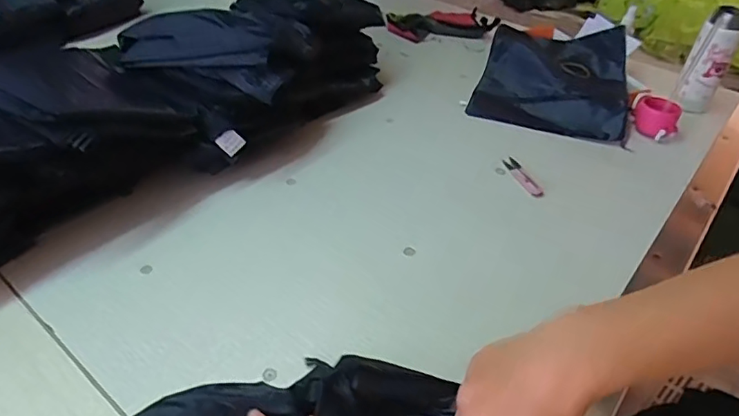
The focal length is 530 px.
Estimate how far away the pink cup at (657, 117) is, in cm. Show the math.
Endpoints: (632, 112), (682, 112)
Actual span ≈ 8.9 cm
Span in the image = 682 - 632 = 50 px
Distance from the camera = focal length * actual span / span in the image = 530 * 8.9 / 50 = 94.3 cm
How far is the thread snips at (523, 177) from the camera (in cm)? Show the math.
Endpoints: (505, 158), (541, 197)
Actual span ≈ 8.2 cm
Span in the image = sqrt((541 - 505)^2 + (197 - 158)^2) = 53 px
Distance from the camera = focal length * actual span / span in the image = 530 * 8.2 / 53 = 82.0 cm
